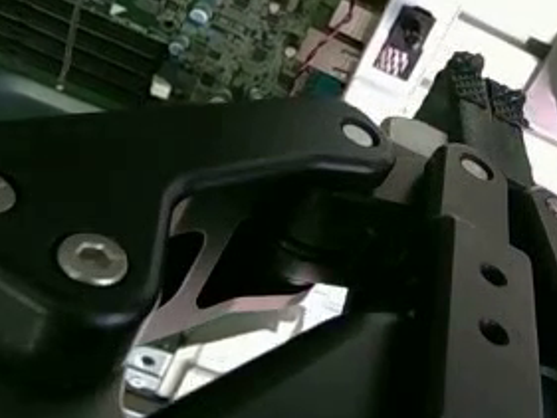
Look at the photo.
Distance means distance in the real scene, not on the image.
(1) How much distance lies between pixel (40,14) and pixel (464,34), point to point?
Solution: About 19.6 cm apart.
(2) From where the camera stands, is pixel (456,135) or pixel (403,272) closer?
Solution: pixel (403,272)
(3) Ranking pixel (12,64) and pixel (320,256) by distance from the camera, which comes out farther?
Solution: Pixel (12,64), it's more distant.
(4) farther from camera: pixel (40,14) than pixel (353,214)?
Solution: Yes.
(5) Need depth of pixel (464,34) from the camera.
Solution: I'd say 36.6 cm.
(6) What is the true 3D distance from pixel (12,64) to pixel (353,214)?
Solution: That's roughly 32.3 cm.
